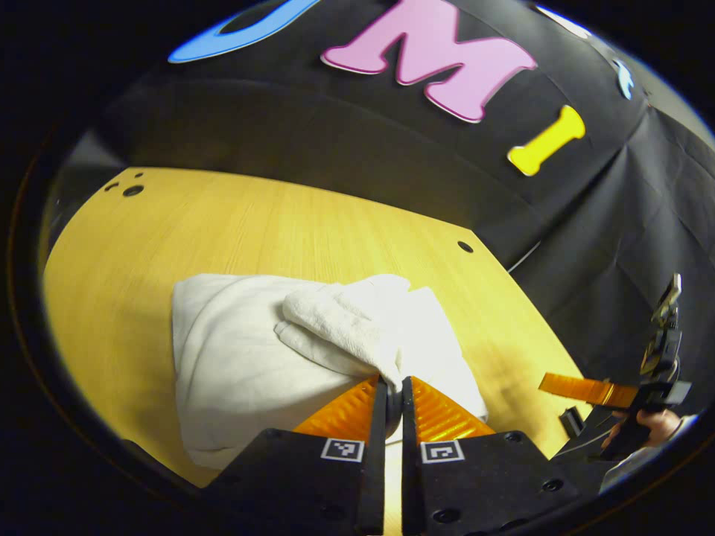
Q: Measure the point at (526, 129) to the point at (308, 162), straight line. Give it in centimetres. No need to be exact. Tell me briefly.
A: That's roughly 49 cm.
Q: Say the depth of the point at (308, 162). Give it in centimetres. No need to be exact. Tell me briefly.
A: Its depth is about 44 cm.
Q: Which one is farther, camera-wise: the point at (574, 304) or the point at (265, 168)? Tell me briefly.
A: I think the point at (574, 304).
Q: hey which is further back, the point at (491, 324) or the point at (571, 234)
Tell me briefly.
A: The point at (571, 234), by depth.
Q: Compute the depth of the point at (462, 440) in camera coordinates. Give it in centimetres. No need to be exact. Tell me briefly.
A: The camera is 6 cm from the point at (462, 440).
